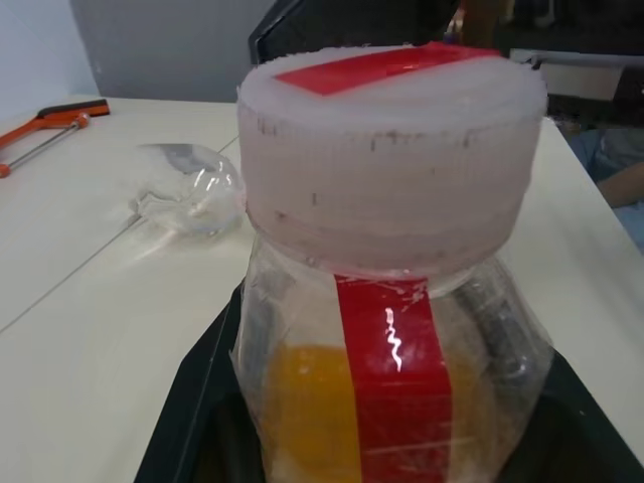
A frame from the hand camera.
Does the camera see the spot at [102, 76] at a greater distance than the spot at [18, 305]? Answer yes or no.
yes
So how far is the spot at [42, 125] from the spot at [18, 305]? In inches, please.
17.0 inches
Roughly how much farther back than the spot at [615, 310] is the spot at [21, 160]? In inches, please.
9.0 inches
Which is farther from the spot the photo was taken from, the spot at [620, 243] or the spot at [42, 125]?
the spot at [42, 125]
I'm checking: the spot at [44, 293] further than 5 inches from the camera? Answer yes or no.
yes
